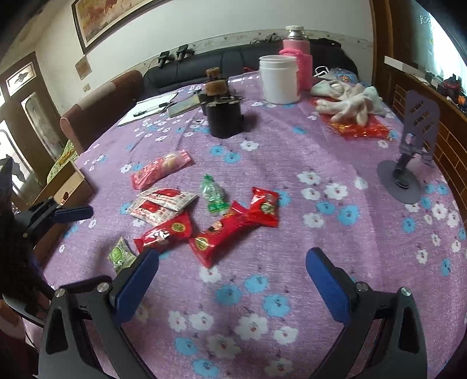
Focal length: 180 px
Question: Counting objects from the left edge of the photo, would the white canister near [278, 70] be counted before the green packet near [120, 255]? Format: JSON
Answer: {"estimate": "no"}

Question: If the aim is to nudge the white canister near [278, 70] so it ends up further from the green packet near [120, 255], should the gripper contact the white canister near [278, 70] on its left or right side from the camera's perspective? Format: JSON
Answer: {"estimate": "left"}

